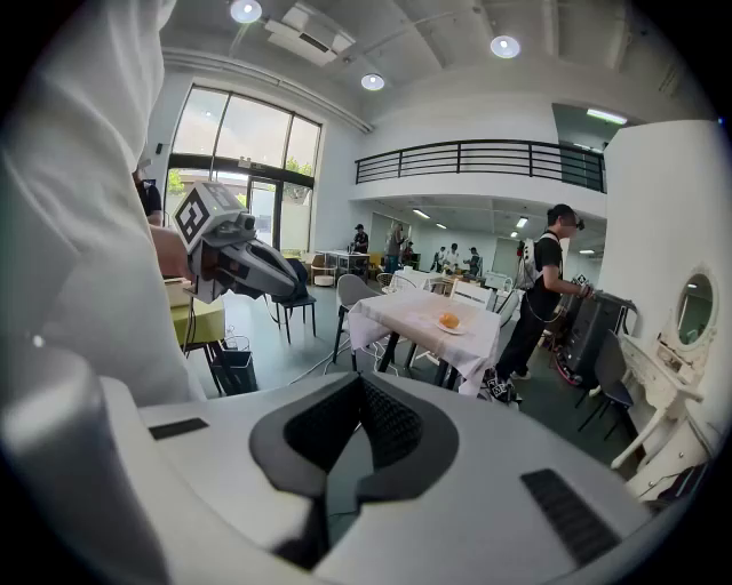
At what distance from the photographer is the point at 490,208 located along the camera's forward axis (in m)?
3.528

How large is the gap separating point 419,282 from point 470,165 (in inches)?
113.25

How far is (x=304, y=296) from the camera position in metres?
1.902

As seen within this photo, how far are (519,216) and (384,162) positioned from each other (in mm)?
3790

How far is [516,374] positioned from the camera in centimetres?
132.3

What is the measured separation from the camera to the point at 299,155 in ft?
12.062

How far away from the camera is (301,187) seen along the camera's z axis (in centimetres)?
410.0

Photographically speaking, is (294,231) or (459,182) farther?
(294,231)

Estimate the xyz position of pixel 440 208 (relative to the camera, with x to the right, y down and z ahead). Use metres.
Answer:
(2.286, -2.498, 4.711)

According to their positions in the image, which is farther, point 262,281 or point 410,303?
point 410,303

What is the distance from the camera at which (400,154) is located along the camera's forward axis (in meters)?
3.719

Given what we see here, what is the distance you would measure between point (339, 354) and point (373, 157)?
205.01 inches

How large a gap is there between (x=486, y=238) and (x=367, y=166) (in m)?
4.567

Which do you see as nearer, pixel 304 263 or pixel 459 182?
pixel 459 182

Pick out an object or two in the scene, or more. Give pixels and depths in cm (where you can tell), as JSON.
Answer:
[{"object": "food", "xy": [451, 321], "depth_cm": 74.4}, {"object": "person", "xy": [547, 286]}]

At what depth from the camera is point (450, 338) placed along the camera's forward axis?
680 mm

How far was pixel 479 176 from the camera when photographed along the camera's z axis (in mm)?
2689

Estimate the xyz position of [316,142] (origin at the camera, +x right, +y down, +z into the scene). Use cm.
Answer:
(-137.4, -415.7, 385.5)
